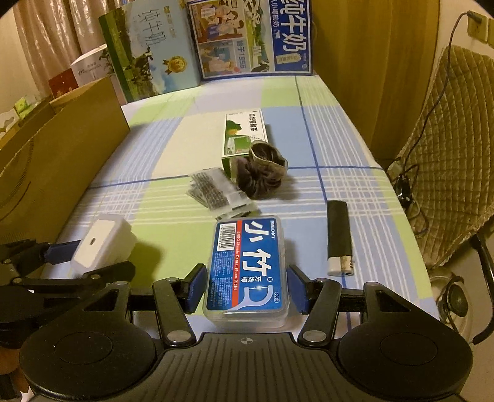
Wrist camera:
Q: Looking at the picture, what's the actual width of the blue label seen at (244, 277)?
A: About 4.0 cm
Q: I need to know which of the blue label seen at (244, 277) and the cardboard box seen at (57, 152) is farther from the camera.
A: The cardboard box
